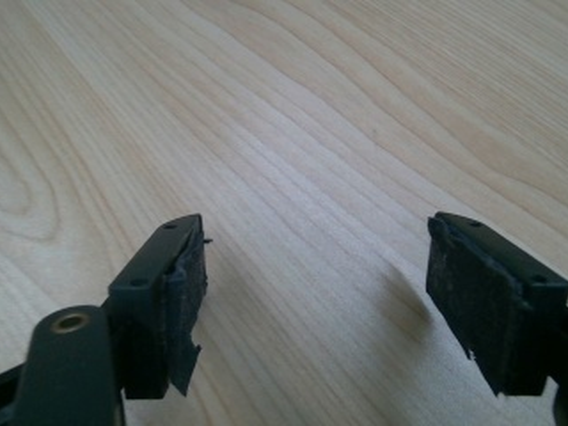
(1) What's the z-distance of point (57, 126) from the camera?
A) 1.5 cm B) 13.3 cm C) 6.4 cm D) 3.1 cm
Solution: B) 13.3 cm
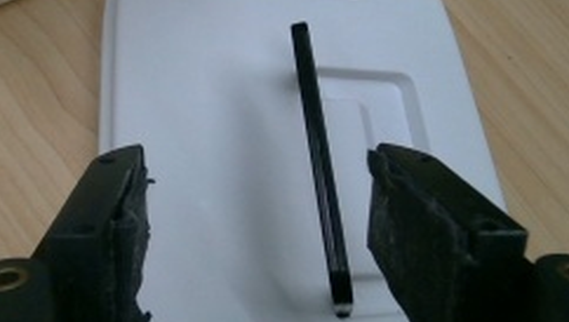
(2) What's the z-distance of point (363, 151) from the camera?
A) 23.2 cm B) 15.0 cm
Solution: A) 23.2 cm
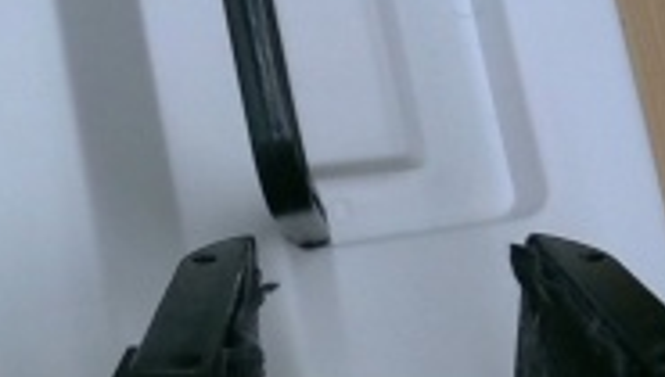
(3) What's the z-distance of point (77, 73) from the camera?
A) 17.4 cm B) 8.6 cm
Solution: A) 17.4 cm
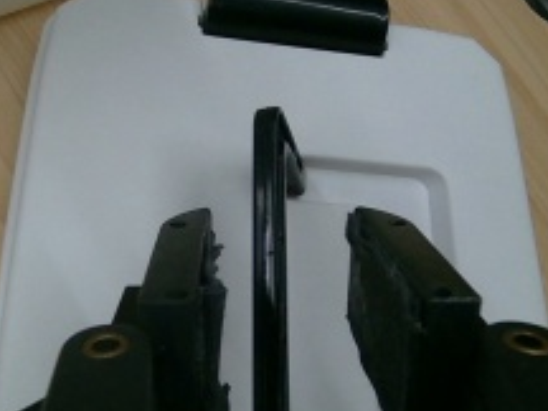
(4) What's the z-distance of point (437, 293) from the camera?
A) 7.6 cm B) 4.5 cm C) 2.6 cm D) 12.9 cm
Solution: A) 7.6 cm
